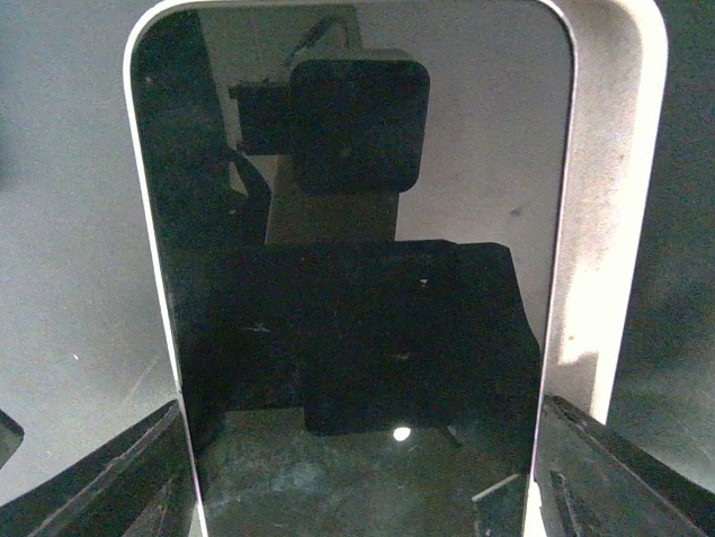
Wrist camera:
* **the spot at pixel (85,381)/the phone at (357,313) closer to camera:** The phone at (357,313)
* **line length the spot at pixel (657,133) to the phone at (357,313):** 6.1 centimetres
* **range to the spot at pixel (657,133):** 7.5 centimetres
* **nearer the camera, the spot at pixel (503,346) or the spot at pixel (666,467):** The spot at pixel (666,467)
* **the spot at pixel (85,381) to the spot at pixel (503,346) straight line:** 18.0 centimetres
